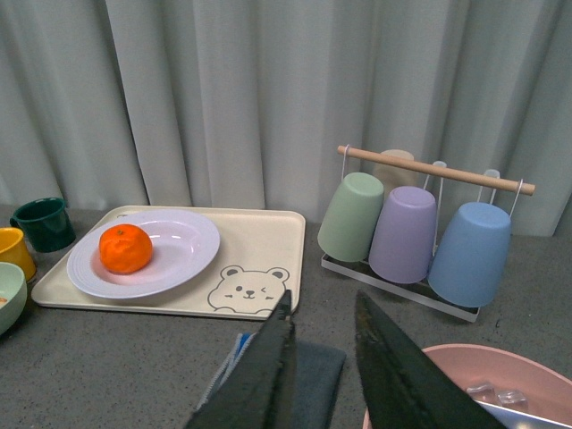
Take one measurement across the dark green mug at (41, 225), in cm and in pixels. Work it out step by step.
True size ~ 9.5 cm
Edge pixels: (34, 201), (49, 252)
Size in pixels = sqrt((49 - 34)**2 + (252 - 201)**2) = 53 px
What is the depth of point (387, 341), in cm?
7.8
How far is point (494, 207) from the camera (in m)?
0.397
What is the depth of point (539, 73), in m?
0.553
